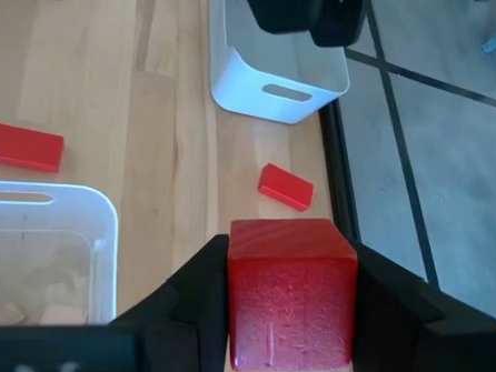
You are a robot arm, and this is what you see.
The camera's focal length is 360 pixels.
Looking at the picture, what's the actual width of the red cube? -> 3.0 cm.
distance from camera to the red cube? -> 8.6 cm.
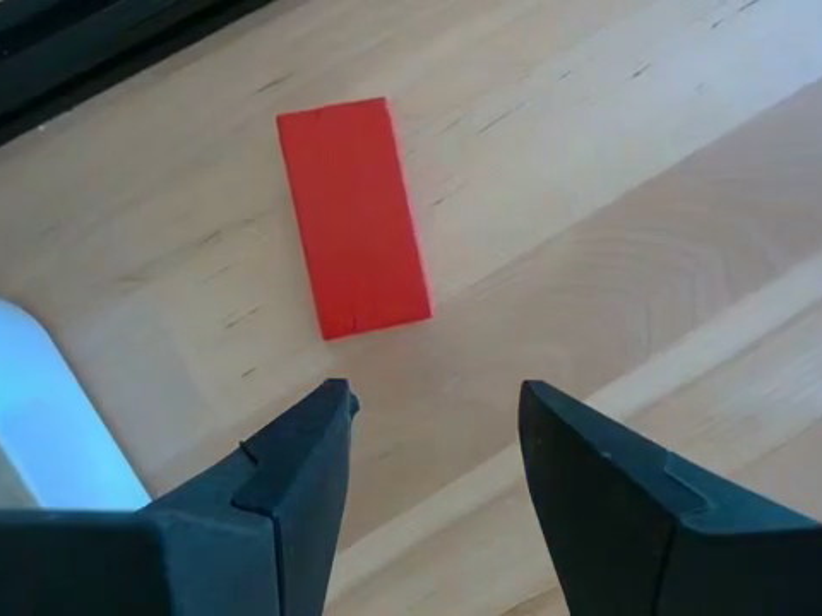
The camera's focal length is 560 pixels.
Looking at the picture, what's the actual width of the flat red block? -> 3.0 cm.
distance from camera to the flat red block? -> 14.8 cm.
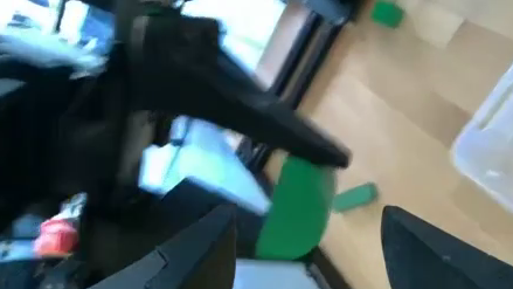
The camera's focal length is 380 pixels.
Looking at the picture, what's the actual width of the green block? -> 2.2 cm.
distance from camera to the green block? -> 13.8 cm.
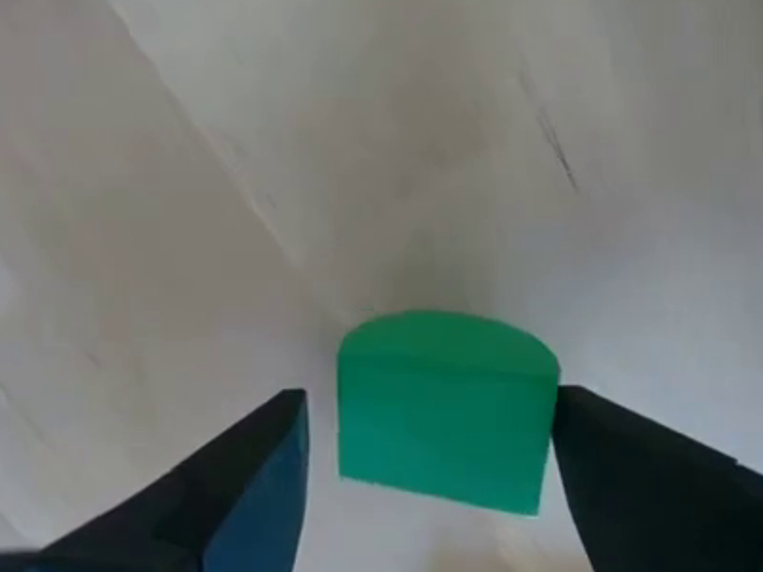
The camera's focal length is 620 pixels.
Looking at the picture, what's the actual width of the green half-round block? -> 3.7 cm.
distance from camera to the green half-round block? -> 10.8 cm.
